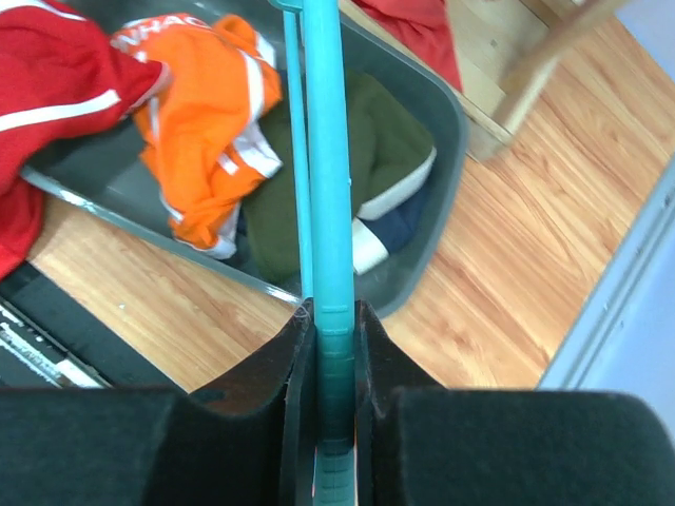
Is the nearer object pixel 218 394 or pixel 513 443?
pixel 513 443

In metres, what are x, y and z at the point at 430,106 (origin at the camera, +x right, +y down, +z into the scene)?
(0.092, -0.144, 0.443)

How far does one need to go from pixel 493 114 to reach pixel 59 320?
0.476 metres

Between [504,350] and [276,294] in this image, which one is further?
[504,350]

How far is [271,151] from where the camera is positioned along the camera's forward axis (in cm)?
39.1

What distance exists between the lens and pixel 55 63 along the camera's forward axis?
13.13 inches

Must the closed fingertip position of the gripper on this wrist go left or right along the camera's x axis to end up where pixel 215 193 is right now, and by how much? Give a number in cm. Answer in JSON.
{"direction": "left", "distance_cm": 10.0}

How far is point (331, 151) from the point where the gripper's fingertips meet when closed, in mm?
56

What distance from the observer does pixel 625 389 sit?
0.500 meters

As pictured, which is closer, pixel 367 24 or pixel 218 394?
pixel 218 394

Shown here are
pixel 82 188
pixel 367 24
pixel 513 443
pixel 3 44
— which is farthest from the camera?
pixel 367 24

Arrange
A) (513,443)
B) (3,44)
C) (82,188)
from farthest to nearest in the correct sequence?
(82,188) > (3,44) > (513,443)

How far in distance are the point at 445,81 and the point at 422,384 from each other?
0.436m

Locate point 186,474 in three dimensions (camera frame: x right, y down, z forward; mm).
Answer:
(-13, 19, 40)

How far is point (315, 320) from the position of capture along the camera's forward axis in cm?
11.7

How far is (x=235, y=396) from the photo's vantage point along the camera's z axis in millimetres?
73

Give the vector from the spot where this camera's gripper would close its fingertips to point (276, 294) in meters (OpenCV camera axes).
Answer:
(-0.048, 0.014, 0.208)

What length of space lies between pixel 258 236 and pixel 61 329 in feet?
0.578

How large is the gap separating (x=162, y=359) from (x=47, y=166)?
183 millimetres

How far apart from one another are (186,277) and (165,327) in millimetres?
45

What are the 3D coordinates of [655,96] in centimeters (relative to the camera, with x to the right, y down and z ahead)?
(43.9, -21.6, 60.1)

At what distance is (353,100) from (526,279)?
0.908ft

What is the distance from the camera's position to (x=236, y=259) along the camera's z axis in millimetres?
398

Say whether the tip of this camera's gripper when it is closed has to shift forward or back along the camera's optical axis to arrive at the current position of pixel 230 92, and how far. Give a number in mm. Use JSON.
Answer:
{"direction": "forward", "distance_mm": 205}

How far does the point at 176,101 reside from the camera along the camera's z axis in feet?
1.151

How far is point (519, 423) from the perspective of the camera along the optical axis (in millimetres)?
32

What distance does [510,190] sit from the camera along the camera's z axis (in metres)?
0.511
